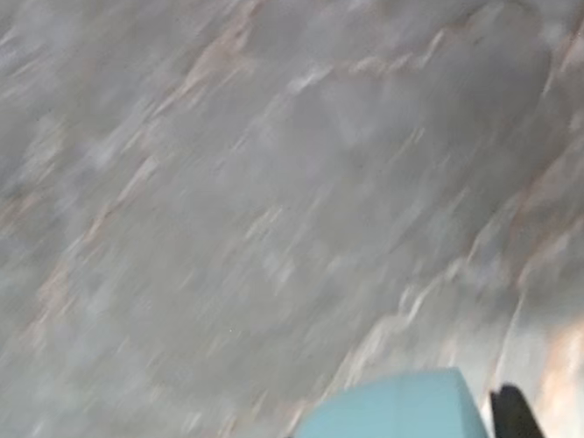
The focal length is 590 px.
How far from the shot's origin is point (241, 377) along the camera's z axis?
0.160 meters

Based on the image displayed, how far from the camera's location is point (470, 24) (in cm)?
12.7

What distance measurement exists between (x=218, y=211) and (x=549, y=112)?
3.38 inches

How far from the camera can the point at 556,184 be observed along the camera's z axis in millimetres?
122

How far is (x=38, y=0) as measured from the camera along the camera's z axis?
0.176 m

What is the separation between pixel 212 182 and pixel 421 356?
6.7cm

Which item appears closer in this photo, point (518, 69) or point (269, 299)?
point (518, 69)

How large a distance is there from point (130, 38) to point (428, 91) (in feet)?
0.268

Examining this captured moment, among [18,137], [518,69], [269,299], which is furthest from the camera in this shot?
[18,137]

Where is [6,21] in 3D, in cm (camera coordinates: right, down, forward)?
(-7.7, -5.2, 18.1)

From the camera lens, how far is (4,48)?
7.18 inches

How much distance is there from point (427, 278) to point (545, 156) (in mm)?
38

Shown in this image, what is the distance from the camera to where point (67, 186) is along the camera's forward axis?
178mm

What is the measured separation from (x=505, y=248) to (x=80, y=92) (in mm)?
120

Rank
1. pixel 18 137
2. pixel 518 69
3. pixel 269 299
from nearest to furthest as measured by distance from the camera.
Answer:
pixel 518 69 < pixel 269 299 < pixel 18 137

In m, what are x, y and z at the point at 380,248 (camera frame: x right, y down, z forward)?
(0.022, 0.006, 0.141)

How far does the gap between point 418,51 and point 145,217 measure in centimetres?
8.4

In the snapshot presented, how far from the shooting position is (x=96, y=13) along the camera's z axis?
0.554 feet

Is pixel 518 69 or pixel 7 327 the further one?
pixel 7 327

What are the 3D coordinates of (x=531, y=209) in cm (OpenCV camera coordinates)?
(5.4, -0.2, 12.5)

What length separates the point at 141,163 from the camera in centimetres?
16.7

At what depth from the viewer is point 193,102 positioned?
6.27 inches

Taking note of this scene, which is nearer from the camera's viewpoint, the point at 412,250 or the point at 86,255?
the point at 412,250
